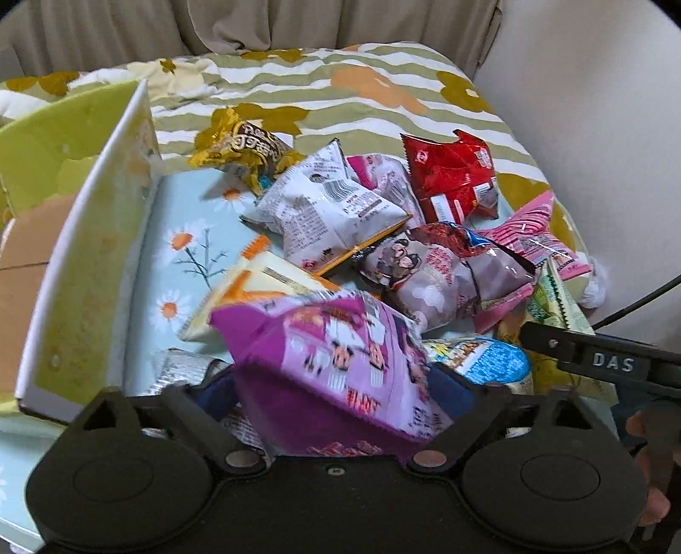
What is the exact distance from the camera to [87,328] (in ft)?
0.505

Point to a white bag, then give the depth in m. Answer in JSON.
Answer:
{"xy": [328, 208], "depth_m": 0.233}

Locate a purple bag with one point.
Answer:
(336, 362)

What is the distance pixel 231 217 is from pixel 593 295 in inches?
37.46

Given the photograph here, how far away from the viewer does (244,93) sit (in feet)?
2.451

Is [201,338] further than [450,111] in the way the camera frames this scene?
No

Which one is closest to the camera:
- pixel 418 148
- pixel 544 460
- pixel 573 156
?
pixel 544 460

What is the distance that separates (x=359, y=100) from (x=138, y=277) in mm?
697

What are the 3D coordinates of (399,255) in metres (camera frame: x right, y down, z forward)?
(0.047, -0.030, 0.235)

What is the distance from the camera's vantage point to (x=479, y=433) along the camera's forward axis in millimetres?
69

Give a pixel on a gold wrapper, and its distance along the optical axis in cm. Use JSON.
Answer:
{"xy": [242, 148], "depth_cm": 26.5}

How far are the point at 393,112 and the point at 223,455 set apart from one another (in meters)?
0.828

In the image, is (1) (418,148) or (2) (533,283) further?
(1) (418,148)

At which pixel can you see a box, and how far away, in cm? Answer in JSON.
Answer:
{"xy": [85, 264], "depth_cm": 15.0}

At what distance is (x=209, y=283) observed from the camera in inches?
10.32

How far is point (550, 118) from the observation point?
31.58 inches

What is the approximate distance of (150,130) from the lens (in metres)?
0.249

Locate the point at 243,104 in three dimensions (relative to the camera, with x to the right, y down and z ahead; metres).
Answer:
(-0.251, -0.513, 0.714)

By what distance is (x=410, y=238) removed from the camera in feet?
0.794

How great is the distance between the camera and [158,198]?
0.985ft

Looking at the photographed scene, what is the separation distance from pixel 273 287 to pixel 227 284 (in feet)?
0.115
